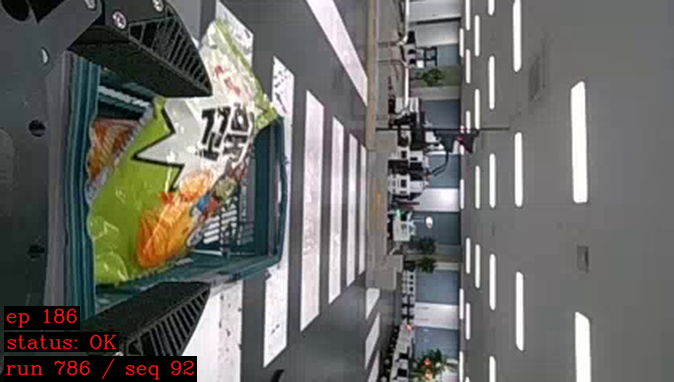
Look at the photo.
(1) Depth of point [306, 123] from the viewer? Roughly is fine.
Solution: around 3.3 m
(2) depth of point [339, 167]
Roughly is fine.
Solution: around 4.5 m
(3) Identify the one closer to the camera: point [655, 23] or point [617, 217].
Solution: point [655, 23]
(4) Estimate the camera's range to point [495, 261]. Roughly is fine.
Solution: around 7.8 m
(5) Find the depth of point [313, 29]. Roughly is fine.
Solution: around 3.4 m
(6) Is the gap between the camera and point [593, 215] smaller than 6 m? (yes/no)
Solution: yes
